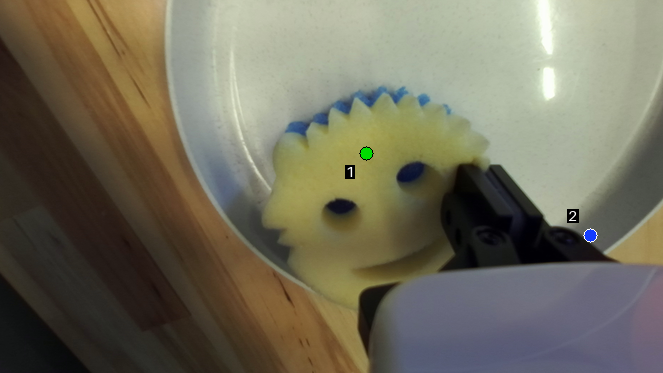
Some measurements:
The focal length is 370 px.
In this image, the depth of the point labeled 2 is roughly 210 mm.
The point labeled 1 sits 151 mm from the camera.
